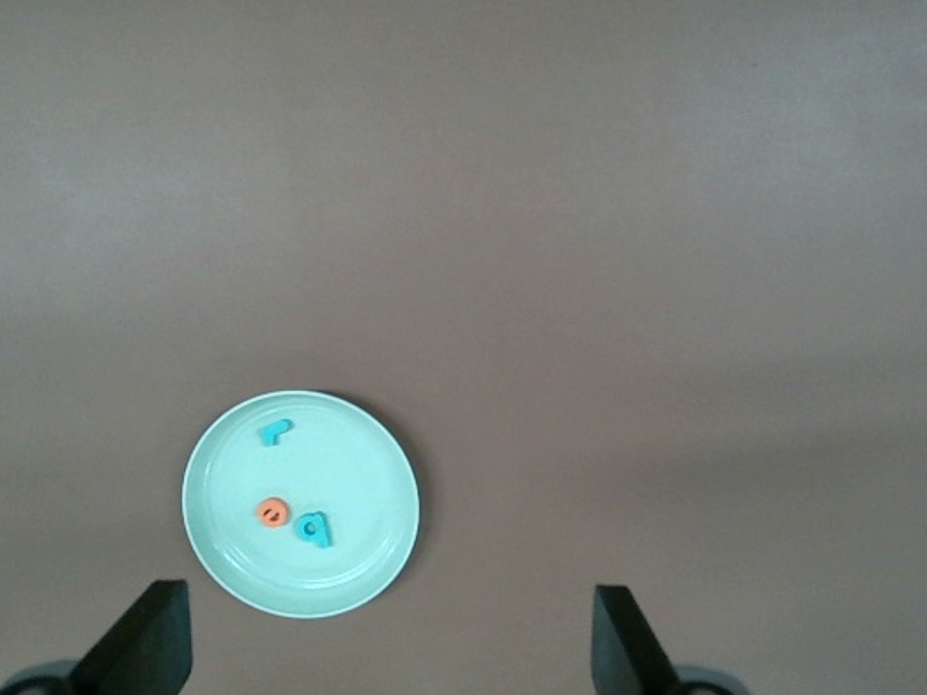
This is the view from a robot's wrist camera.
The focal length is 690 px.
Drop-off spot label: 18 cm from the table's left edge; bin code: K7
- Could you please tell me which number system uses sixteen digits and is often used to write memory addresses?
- Hexadecimal
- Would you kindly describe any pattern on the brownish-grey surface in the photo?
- The surface looks plain, with no printed pattern on it.
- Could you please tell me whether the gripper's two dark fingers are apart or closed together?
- Apart, with the gripper open
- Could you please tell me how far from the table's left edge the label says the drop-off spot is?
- The label says the drop-off spot is 18 cm from the table's left edge.
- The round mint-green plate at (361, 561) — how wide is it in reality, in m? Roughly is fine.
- Around 0.20 m
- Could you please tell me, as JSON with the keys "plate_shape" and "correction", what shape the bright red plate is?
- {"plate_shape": "round", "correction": "The plate is pale mint green, not bright red."}
